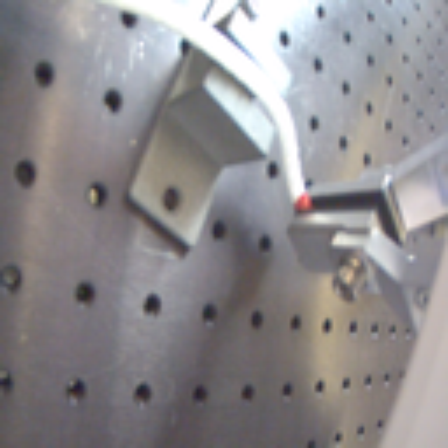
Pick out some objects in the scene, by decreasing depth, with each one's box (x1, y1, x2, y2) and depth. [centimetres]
1. gray metal bracket: [130, 49, 273, 248], 12.3 cm
2. metal screw: [0, 266, 21, 290], 11.1 cm
3. white cable: [102, 0, 304, 203], 10.1 cm

